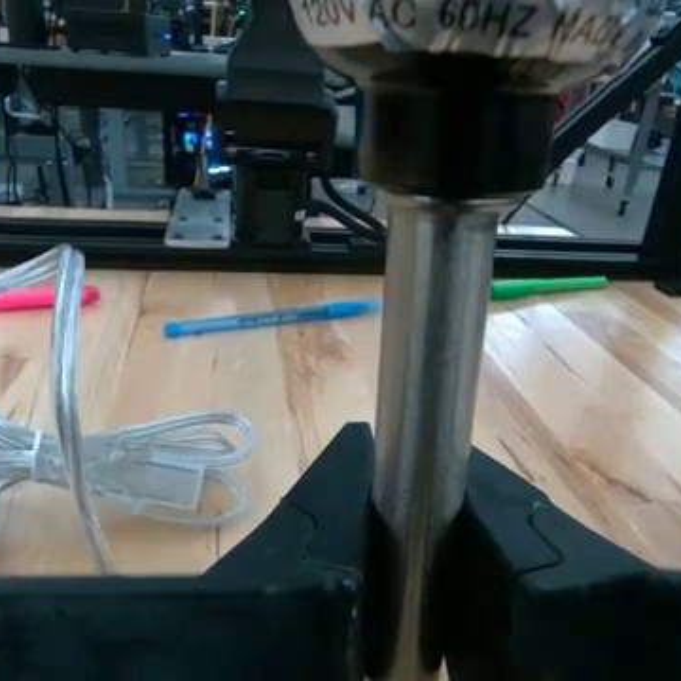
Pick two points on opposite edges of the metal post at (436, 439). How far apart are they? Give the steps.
Actual size ≈ 1.0 cm
Edges: (377, 436), (469, 442)
Apparent size = √((469 − 377)² + (442 − 436)²) = 92 px
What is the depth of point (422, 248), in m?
0.06
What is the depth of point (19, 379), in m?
0.29
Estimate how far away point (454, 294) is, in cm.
6.2
